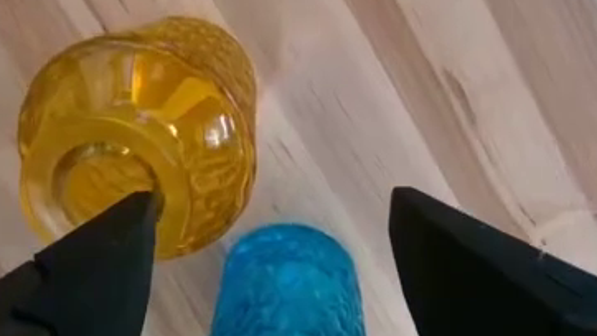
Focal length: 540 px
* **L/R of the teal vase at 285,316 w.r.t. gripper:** right
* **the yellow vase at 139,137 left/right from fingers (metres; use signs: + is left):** 0.031
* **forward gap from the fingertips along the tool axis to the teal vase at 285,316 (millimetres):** 57
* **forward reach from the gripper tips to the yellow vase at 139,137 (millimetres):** 25
